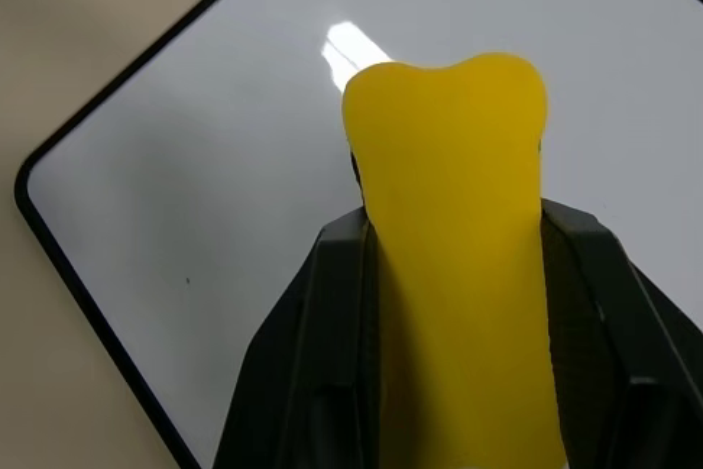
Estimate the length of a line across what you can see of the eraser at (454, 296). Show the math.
Physical size ≈ 6.4 cm
Opposite edges: (442, 66), (463, 468)
Size in the image = √((463 − 442)² + (468 − 66)²) = 403 px
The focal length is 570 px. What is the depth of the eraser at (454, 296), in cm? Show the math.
Distance from the camera = focal length × physical size / size in the image = 570 × 6.4 / 403 = 9.1 cm
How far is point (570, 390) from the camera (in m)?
0.077
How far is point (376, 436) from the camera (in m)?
0.072
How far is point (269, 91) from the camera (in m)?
0.178
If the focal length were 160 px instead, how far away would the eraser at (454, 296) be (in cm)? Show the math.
Distance from the camera = focal length × physical size / size in the image = 160 × 6.4 / 403 = 2.5 cm
